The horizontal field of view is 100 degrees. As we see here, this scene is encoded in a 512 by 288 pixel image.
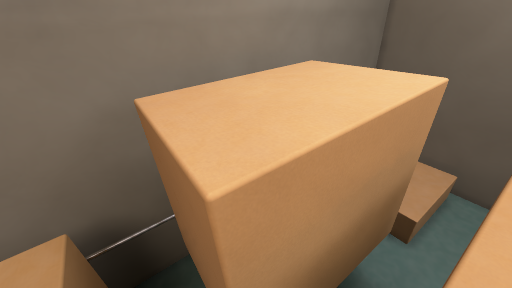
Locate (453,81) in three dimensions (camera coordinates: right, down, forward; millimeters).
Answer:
(1145, -362, 1249)

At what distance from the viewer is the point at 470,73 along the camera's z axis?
1.180 metres

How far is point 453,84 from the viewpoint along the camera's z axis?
4.111 ft

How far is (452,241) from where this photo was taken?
115.5 cm

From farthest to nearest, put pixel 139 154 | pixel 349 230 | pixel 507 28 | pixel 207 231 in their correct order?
pixel 507 28
pixel 139 154
pixel 349 230
pixel 207 231

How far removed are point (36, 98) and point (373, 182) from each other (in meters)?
0.931

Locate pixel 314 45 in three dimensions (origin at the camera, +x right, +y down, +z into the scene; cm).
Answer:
(30.9, -52.0, 113.7)

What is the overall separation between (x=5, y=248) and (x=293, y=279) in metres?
0.915

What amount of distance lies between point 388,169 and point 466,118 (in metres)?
1.149

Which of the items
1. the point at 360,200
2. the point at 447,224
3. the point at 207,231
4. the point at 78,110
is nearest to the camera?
the point at 207,231

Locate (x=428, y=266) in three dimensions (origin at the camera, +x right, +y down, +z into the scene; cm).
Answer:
(84.2, 59.8, 105.2)

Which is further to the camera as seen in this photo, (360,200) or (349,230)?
(349,230)

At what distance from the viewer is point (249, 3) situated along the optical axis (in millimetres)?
850

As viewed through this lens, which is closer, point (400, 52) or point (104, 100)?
point (104, 100)

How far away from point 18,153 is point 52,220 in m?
0.262

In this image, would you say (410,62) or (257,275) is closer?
(257,275)

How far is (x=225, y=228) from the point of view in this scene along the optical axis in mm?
272

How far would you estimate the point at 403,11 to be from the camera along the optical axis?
1.328 m

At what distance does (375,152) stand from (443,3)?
1306mm

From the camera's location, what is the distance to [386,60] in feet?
4.916

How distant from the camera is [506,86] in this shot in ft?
3.575

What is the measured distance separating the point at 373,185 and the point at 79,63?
2.881ft

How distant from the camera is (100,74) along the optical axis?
2.179 ft
